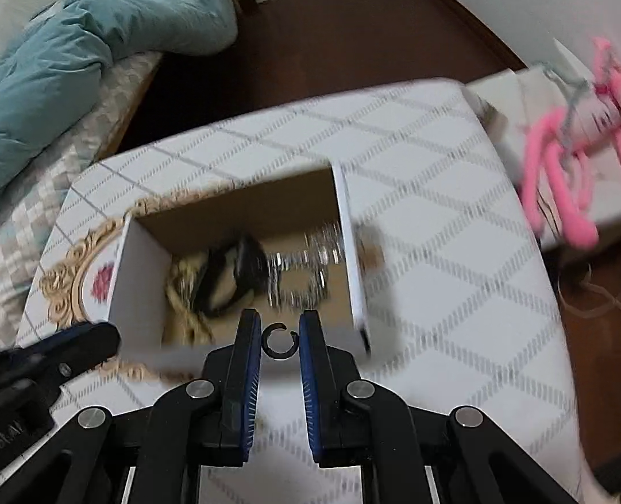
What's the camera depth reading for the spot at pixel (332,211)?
Roughly 286 mm.
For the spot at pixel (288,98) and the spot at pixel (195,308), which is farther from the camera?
The spot at pixel (288,98) is further away.
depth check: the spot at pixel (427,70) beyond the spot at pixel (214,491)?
Yes.
